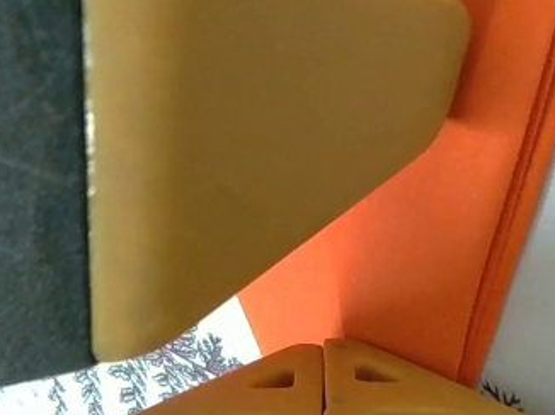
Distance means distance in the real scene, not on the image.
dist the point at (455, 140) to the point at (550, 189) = 1.1 centimeters
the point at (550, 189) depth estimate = 6.8 centimeters
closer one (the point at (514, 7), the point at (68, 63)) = the point at (68, 63)
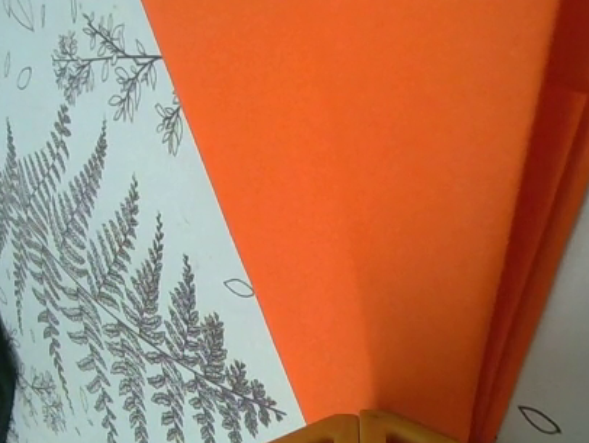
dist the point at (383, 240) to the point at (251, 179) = 3.2 centimeters
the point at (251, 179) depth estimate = 10.4 centimeters
